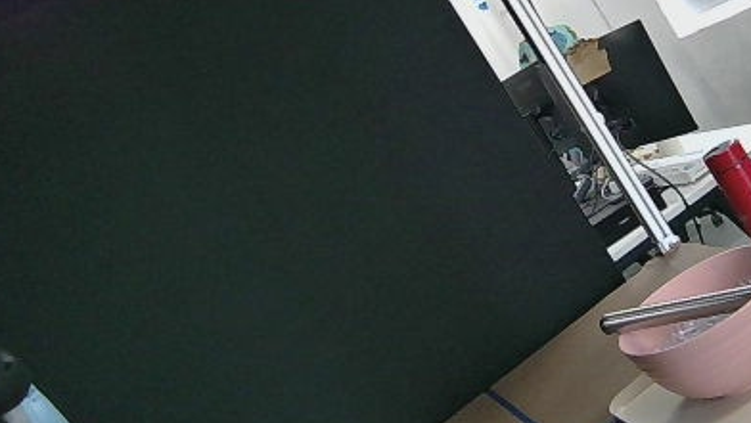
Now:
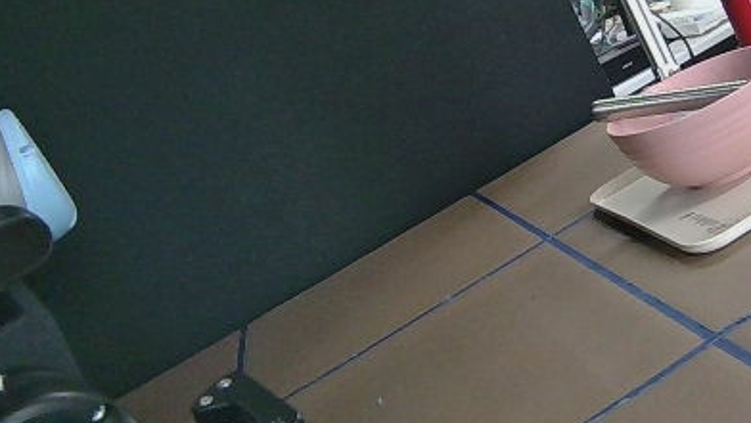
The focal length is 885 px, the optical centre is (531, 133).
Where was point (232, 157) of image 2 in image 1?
[241, 382]
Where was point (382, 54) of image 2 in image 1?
[384, 259]
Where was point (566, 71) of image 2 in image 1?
[566, 251]
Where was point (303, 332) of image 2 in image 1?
out of view
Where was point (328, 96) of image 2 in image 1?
[334, 308]
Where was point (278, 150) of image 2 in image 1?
[287, 369]
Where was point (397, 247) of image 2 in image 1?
out of view
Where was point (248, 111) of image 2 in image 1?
[254, 333]
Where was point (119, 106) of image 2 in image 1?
[126, 343]
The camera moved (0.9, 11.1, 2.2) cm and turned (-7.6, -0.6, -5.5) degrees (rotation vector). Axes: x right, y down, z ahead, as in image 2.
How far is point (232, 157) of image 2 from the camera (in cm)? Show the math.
In image 1: (241, 382)
Lens distortion: small
With the camera's turn undone = (241, 382) rotated by (7.6, 0.6, 5.5) degrees = (242, 231)
Shift in y = 231 - 157 = 74 px
Pixels from centre = 231 - 133 = 98 px
Depth = (focal length × move down - pixels from centre × move ahead) / shift = (885 × 11.1 - 98 × 2.2) / 74 = (9823.5 - 215.6) / 74 = 9607.9 / 74 = 129.8 cm
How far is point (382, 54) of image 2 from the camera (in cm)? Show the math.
In image 1: (384, 259)
Lens distortion: small
With the camera's turn undone = (384, 259) rotated by (7.6, 0.6, 5.5) degrees = (389, 127)
Shift in y = 127 - 54 = 73 px
Pixels from centre = 127 - 133 = -6 px
Depth = (focal length × move down - pixels from centre × move ahead) / shift = (885 × 11.1 - (-6) × 2.2) / 73 = (9823.5 - (-13.2)) / 73 = 9836.7 / 73 = 134.7 cm
